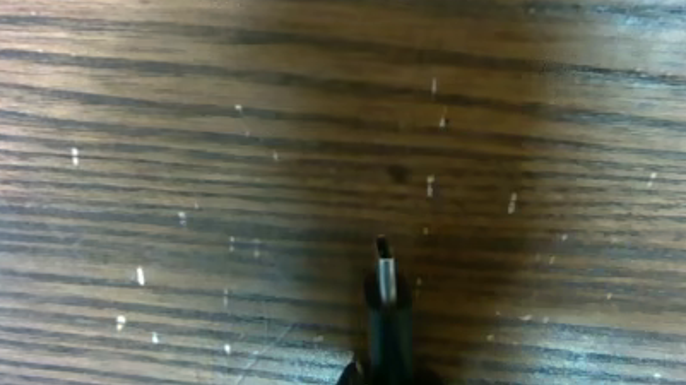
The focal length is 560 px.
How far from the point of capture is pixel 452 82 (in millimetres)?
80

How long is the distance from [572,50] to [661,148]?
2.0 cm

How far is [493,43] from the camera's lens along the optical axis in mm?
77

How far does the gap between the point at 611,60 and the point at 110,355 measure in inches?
3.87

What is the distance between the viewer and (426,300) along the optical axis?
0.296ft

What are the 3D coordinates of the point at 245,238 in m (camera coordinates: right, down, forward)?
(-0.016, 0.008, 0.094)

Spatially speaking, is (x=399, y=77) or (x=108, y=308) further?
(x=108, y=308)

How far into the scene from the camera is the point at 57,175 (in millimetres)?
97

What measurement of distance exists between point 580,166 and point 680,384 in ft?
0.136

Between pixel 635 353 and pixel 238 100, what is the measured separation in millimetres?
75

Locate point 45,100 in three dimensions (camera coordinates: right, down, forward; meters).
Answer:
(-0.047, -0.015, 0.094)

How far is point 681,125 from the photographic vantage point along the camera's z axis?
0.074 m

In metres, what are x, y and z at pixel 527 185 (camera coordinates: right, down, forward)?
(0.028, -0.001, 0.081)

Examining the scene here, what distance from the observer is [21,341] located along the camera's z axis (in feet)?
0.358

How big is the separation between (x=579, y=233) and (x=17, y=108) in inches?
3.59

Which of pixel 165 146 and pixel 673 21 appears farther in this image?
pixel 165 146

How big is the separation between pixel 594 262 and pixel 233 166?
0.193 ft

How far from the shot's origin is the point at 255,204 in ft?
0.300

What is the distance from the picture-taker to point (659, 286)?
0.082 meters

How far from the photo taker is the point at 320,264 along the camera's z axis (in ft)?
0.302
